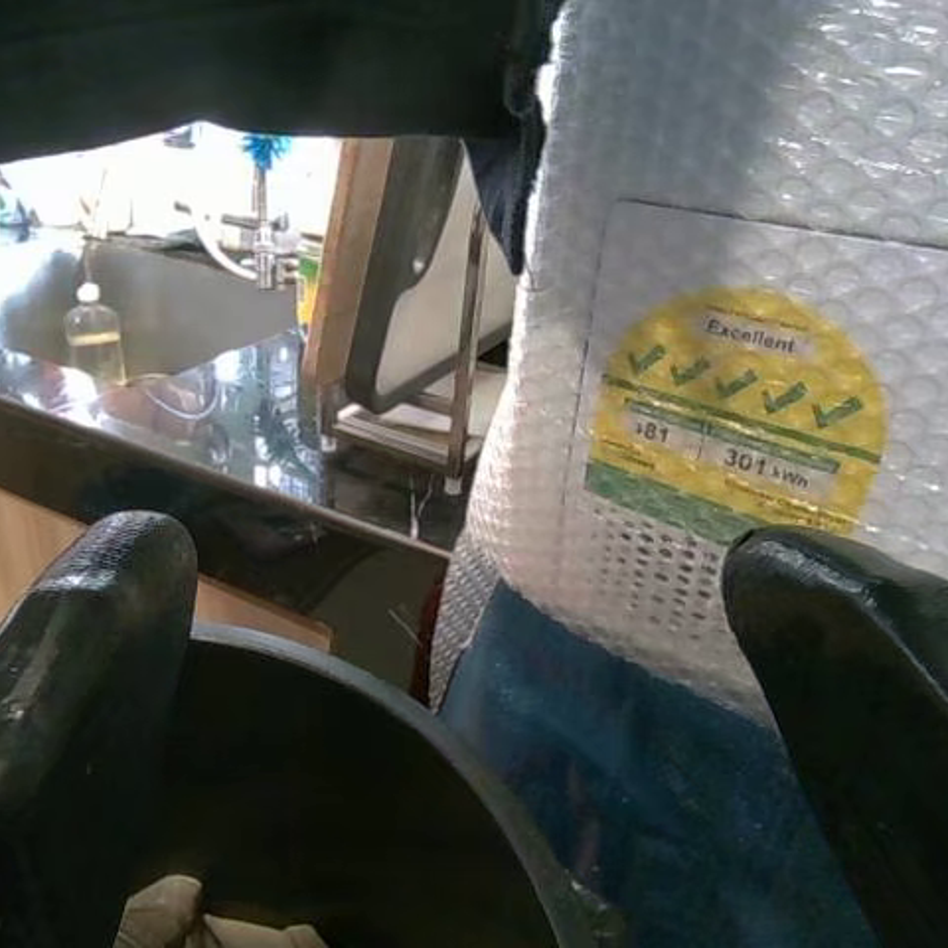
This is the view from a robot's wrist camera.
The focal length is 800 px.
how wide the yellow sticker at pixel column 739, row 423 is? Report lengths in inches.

3.2 inches

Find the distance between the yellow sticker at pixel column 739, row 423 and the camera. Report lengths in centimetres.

23.6 centimetres

